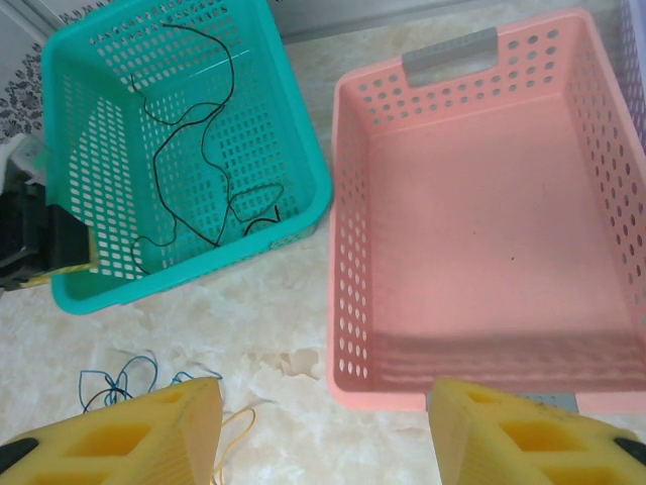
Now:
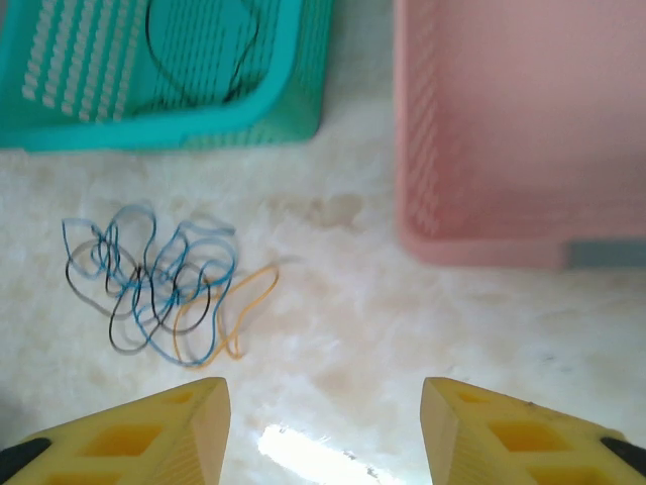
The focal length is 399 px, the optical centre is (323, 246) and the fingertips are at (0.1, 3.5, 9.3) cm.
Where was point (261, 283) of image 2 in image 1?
[242, 422]
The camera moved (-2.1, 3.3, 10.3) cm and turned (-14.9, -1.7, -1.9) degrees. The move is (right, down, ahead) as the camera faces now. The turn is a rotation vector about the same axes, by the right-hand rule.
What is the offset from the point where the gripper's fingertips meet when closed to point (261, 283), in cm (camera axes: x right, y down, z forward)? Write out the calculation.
Same point in image 1: (242, 422)
Lens distortion: small, but the parallax is too slight for a reliable depth
Estimated depth ~ 29.4 cm
Right of the camera = (x - centre x) * depth / focal length = (261 - 323) * 29.4 / 399 = -4.6 cm
Down from the camera = (y - centre y) * depth / focal length = (283 - 246) * 29.4 / 399 = 2.7 cm
From the fingertips = (right, down, depth) - fingertips = (-4.6, 2.7, 29.4) - (0.1, 3.5, 9.3) = (-4.7, -0.8, 20.1) cm
If I closed now, would that point be between the fingertips? no
